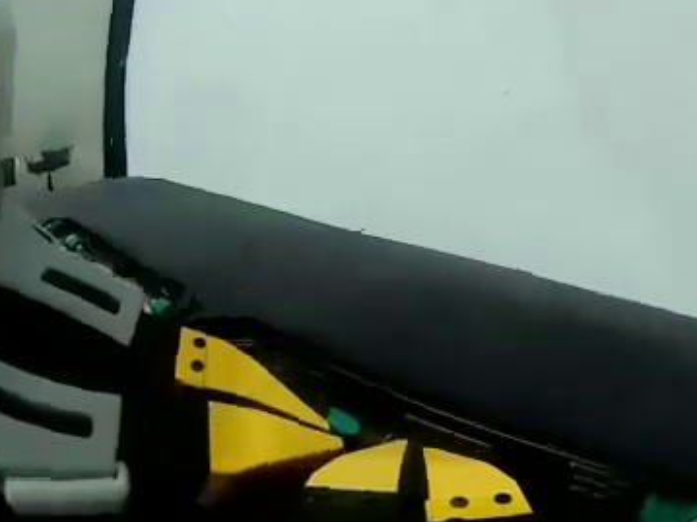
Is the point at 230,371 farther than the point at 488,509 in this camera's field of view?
Yes

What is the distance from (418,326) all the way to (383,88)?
0.306 metres

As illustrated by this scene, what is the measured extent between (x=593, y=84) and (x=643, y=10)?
0.089 metres

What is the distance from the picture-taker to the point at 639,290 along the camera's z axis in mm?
310

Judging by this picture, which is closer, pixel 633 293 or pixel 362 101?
pixel 633 293

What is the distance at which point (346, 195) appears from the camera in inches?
19.19

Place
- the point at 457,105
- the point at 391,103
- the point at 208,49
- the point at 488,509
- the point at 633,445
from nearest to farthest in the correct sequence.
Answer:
1. the point at 488,509
2. the point at 633,445
3. the point at 457,105
4. the point at 391,103
5. the point at 208,49

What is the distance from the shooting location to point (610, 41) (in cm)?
26.3

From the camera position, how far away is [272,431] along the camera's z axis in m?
0.108

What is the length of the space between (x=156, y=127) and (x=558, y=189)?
72.2 cm

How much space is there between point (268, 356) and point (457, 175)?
296 mm

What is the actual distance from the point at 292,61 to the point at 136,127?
0.492 m

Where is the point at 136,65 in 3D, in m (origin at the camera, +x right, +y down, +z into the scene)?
(-0.471, -0.409, 0.726)

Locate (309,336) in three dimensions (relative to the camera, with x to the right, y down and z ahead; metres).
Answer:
(-0.018, 0.034, 0.182)

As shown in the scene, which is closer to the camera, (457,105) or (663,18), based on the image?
(663,18)

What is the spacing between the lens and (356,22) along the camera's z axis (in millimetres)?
408

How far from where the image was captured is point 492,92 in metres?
0.346

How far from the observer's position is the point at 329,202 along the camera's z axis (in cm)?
50.7

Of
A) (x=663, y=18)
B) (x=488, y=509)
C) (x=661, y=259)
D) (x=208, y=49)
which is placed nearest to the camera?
(x=488, y=509)

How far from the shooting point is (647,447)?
0.109 meters

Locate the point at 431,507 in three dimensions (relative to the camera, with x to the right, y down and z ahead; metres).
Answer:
(0.016, 0.053, 0.075)

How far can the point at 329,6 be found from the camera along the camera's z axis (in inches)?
16.59

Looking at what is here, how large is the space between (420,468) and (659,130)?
0.337m
